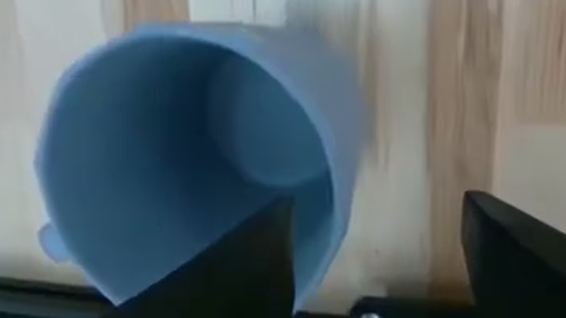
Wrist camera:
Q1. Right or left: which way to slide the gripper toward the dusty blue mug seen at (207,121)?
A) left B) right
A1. A) left

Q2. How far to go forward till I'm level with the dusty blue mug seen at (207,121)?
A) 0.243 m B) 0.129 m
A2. B) 0.129 m

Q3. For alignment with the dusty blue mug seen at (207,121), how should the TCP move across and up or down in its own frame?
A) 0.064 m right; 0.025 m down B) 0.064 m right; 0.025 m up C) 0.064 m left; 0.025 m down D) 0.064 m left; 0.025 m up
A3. C) 0.064 m left; 0.025 m down

